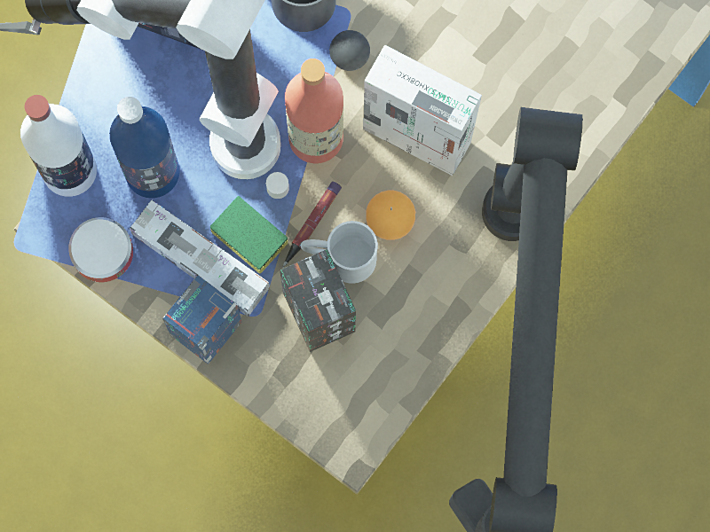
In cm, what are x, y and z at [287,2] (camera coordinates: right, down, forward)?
(-9.2, -35.8, 267.7)

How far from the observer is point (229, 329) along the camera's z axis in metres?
2.640

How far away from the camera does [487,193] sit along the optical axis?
8.849 feet

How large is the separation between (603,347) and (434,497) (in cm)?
41.5

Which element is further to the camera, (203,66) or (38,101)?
(203,66)

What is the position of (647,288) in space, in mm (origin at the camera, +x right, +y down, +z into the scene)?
(538, 42, 3633)

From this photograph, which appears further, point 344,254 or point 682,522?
point 682,522

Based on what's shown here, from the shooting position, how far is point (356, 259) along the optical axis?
8.878 ft

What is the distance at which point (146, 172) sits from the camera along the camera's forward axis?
259.5cm

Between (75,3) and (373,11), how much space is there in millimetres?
520

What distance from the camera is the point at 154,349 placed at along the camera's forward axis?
3.602 meters

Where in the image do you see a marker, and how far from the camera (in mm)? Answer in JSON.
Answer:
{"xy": [313, 220], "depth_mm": 2705}

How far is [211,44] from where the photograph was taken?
2.197 metres

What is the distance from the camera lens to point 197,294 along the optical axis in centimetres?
257.3

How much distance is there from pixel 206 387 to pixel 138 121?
47.14 inches

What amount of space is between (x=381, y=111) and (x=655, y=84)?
0.415m

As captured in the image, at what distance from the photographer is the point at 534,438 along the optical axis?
219.8 centimetres

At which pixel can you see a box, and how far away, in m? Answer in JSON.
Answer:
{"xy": [319, 300], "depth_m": 2.541}

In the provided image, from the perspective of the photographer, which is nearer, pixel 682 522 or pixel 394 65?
pixel 394 65
